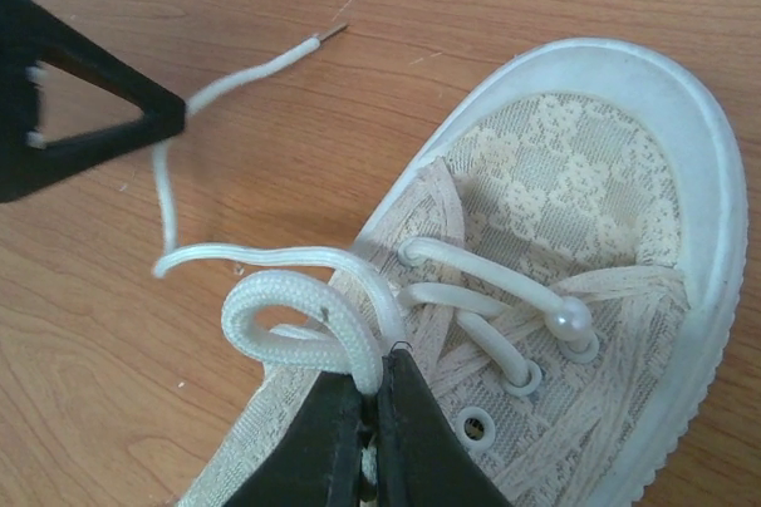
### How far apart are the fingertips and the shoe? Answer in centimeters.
6 cm

